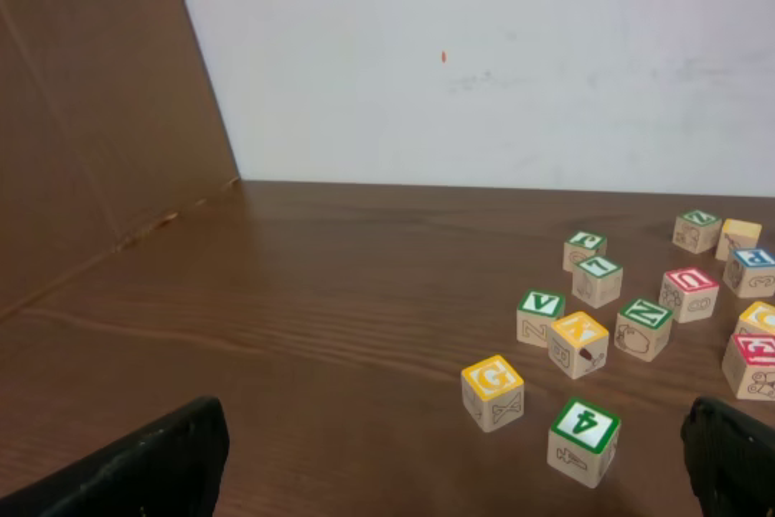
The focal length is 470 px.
Question for the scene: gripper goes 10 inches ahead in its facing direction — is the wooden block @ x=586, y=425 still beyond it?
Answer: nope
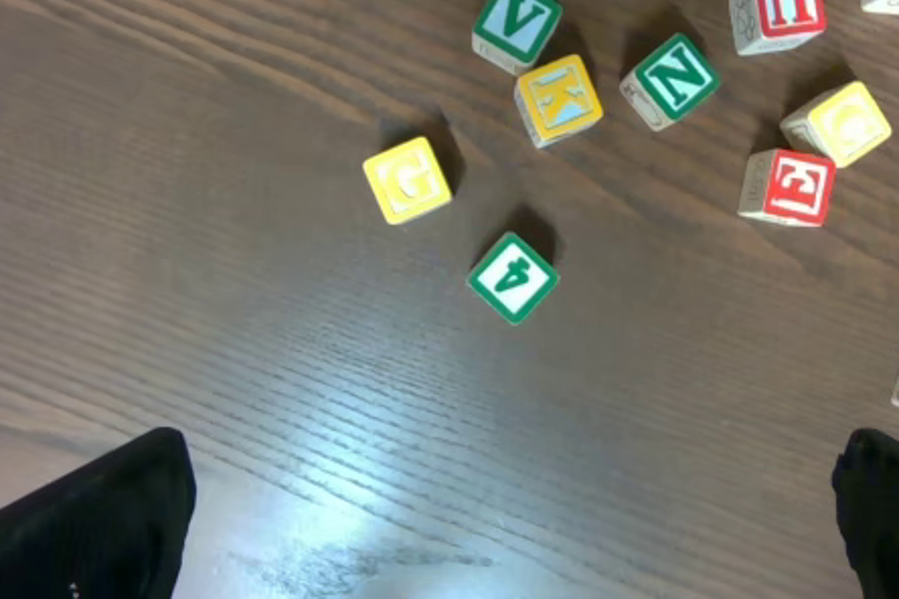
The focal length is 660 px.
Question for the scene: gripper goes 17 inches ahead in its facing direction — is the red-edged block @ x=790, y=177 still beyond it?
Answer: nope
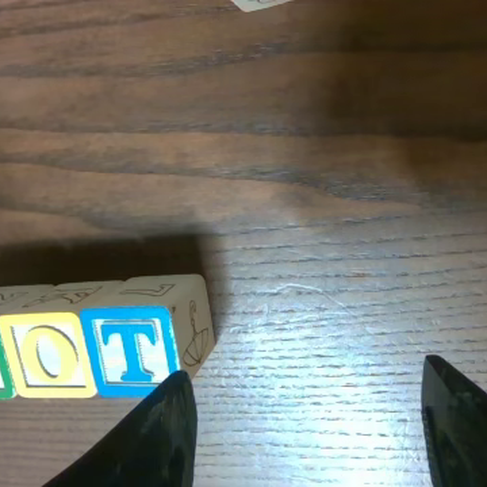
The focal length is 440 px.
Question for the scene: gripper goes 3.1 inches ahead in its facing direction — is the cube @ x=42, y=329 still beyond it?
Answer: nope
